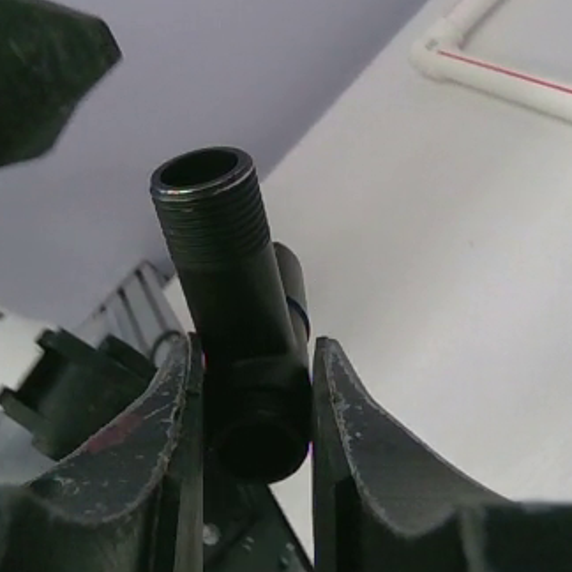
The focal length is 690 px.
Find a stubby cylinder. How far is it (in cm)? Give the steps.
Location: (240, 279)
Edge pixels: (207, 148), (281, 477)
Size in the image = √((281 - 207)² + (477 - 148)²) = 337 px
Actual size ≈ 6.5 cm
Distance = focal length · actual size / size in the image = 690 · 6.5 / 337 = 13.3 cm
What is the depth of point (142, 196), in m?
0.775
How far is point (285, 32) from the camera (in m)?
0.758
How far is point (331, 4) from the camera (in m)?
0.765
